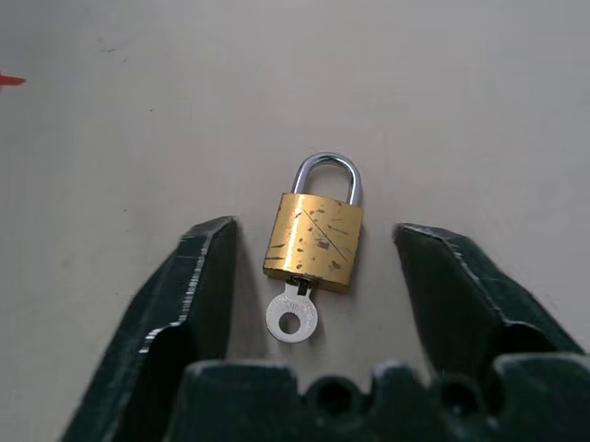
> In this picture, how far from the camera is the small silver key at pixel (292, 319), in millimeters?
Maybe 97mm.
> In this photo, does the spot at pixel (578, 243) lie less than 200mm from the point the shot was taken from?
yes
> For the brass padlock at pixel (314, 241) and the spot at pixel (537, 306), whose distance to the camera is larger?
The brass padlock at pixel (314, 241) is the farther one.
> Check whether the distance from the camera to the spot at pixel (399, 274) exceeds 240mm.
no
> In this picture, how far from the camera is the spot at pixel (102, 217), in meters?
It's roughly 0.108m from the lens.
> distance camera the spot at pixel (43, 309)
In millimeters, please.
96mm, roughly.
